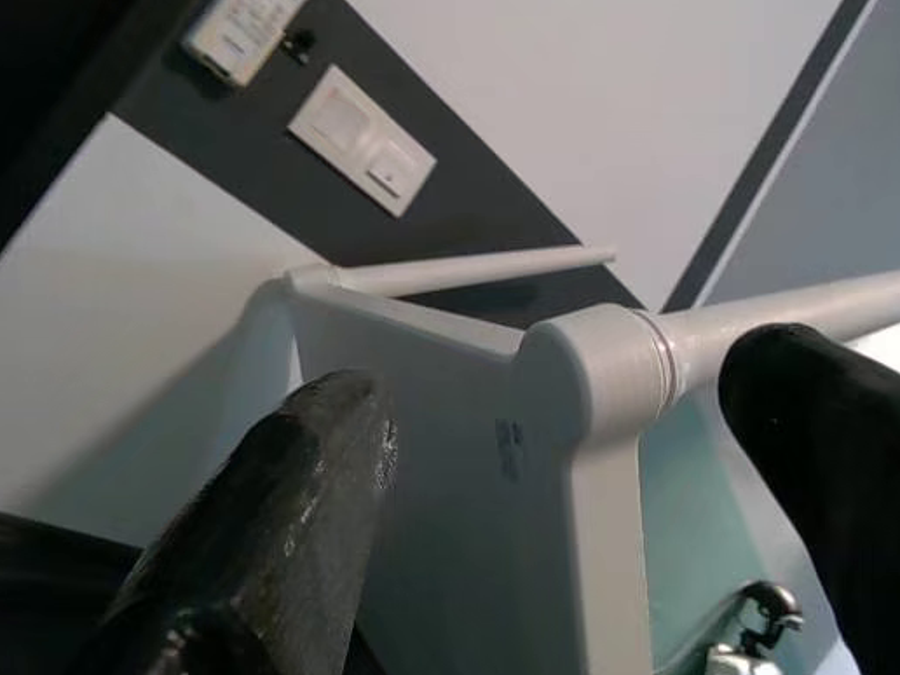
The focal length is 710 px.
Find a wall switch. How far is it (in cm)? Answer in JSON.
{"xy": [361, 138], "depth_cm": 68.0}
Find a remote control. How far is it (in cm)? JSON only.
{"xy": [250, 6], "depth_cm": 57.0}
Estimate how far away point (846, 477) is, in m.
0.08
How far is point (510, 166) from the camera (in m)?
0.82
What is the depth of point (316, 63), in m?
0.64
